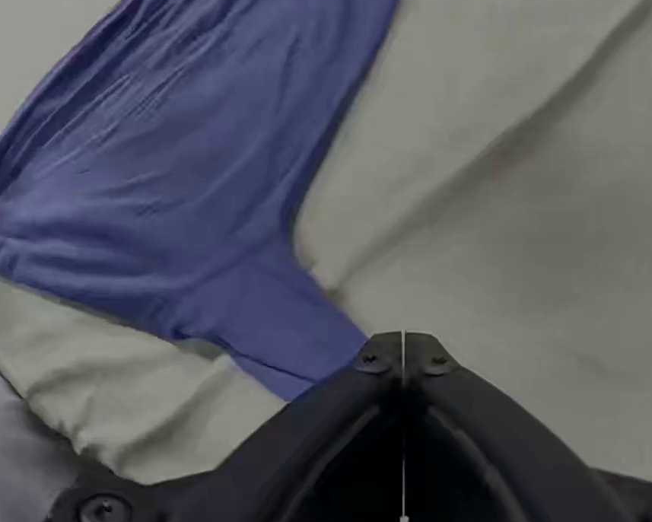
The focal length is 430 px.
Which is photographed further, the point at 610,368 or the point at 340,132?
the point at 340,132

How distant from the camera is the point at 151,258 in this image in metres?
0.320

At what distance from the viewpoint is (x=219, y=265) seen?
0.306 metres

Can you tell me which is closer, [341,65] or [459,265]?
[459,265]

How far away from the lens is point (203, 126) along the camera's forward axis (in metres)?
0.356

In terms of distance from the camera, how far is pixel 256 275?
0.297 metres

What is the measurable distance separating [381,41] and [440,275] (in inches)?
8.68

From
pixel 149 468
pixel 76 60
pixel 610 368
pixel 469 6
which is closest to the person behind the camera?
pixel 610 368

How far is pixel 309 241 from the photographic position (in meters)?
0.300

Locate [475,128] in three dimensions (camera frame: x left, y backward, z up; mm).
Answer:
(-110, -294, 96)

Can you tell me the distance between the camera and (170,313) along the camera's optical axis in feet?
0.994

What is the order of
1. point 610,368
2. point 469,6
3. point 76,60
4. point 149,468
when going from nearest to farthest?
point 610,368, point 149,468, point 469,6, point 76,60

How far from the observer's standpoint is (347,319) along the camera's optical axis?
0.894 ft

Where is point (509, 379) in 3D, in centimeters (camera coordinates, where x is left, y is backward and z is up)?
(-10.3, -23.7, -7.4)

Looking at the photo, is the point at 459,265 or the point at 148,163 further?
the point at 148,163

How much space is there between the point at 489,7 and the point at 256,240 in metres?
0.297

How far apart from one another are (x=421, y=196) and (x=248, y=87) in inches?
7.38

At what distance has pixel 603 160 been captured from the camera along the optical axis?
25.8 centimetres

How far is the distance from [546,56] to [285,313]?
0.950 ft

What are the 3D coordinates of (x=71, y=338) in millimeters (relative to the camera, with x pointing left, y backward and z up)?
(208, -322, -74)

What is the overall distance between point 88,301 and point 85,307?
0.011 meters

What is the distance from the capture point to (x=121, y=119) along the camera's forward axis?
38.6 centimetres

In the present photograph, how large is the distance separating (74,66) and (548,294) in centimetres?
55.5
